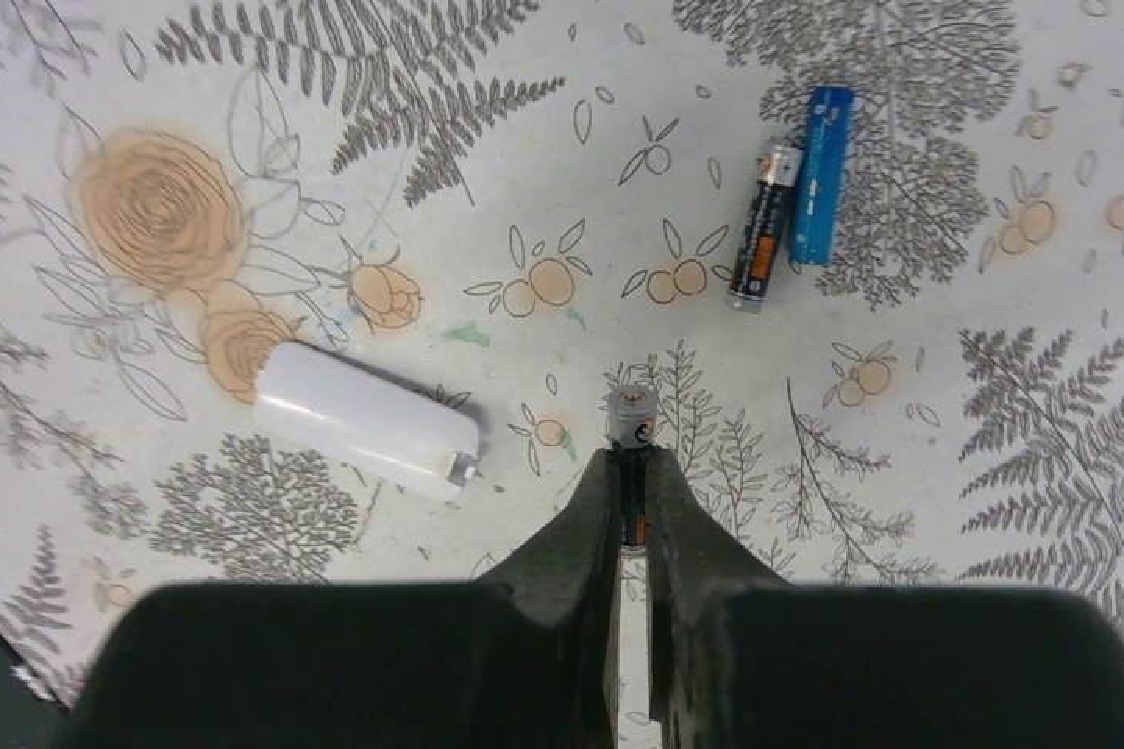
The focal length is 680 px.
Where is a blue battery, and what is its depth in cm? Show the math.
Location: (832, 97)
Edge pixels: (809, 262), (834, 86)
Span in the image = √((834 - 809)² + (262 - 86)²) = 178 px
True span ≈ 4.2 cm
Depth = focal length · true span / span in the image = 680 · 4.2 / 178 = 16.0 cm
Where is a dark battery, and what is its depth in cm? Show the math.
Location: (781, 159)
Edge pixels: (744, 311), (785, 147)
Span in the image = √((785 - 744)² + (311 - 147)²) = 169 px
True span ≈ 4.1 cm
Depth = focal length · true span / span in the image = 680 · 4.1 / 169 = 16.5 cm
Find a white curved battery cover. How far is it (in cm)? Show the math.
Location: (327, 404)
Edge pixels: (258, 375), (475, 469)
Span in the image = √((475 - 258)² + (469 - 375)²) = 236 px
True span ≈ 6.3 cm
Depth = focal length · true span / span in the image = 680 · 6.3 / 236 = 18.2 cm
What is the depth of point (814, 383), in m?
0.193
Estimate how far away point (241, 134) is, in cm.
16.3
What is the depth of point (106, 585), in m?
0.199
